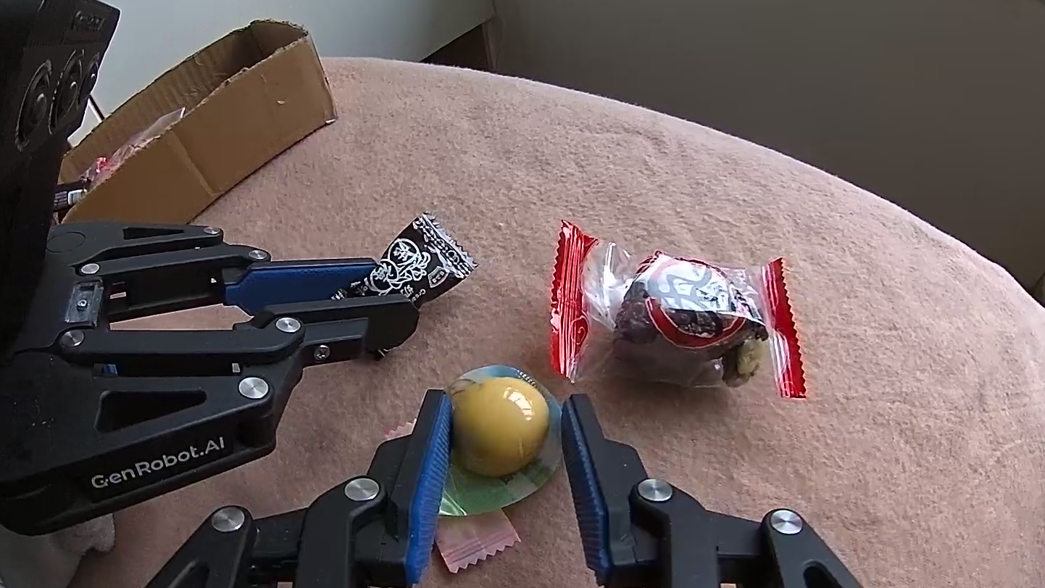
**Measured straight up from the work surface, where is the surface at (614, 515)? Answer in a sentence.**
Measured up from the work surface, the surface at (614, 515) is at 0.05 meters.

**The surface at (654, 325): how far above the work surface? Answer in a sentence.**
Relative to the work surface, the height of the surface at (654, 325) is 0.03 meters.

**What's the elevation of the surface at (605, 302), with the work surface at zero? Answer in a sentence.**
Relative to the work surface, the height of the surface at (605, 302) is 0.02 meters.

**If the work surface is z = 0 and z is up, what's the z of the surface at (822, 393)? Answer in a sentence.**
The surface at (822, 393) is 0.00 meters above the work surface.

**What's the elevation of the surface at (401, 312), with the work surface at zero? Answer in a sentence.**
The surface at (401, 312) is 0.02 meters above the work surface.

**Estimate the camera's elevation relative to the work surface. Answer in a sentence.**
The lens's height over the work surface is 0.13 meters.

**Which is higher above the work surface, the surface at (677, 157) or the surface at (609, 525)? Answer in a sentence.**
Of the surface at (677, 157) and the surface at (609, 525), the surface at (609, 525) is higher.

